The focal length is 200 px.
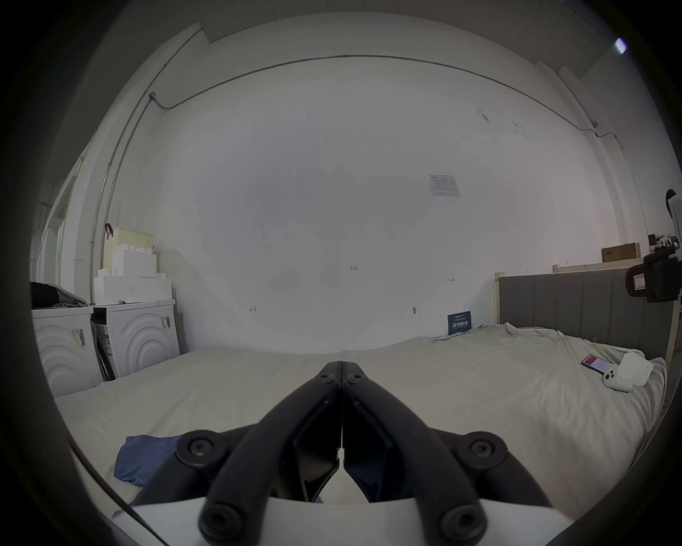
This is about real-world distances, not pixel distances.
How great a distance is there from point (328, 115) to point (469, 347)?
5.717 ft

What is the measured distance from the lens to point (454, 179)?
1189 mm

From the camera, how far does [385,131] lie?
1220mm

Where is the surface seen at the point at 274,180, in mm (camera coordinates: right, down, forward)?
(-439, -613, 1222)

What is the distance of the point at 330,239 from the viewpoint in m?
1.189

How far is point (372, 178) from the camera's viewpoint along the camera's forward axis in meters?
1.203

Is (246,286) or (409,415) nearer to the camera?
(409,415)

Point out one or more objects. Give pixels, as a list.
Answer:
- blue shirt [142,459]

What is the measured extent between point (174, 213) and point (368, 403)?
6.121 ft

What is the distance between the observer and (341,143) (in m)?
1.223

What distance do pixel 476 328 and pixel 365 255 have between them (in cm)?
83.2

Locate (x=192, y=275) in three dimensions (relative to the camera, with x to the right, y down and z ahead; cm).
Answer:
(-106.0, 1.8, 120.9)

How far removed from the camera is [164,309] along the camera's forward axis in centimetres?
97.9

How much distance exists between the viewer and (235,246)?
120.7cm

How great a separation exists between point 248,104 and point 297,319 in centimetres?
185.2

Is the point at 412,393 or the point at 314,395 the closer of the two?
the point at 314,395

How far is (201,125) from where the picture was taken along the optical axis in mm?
1289
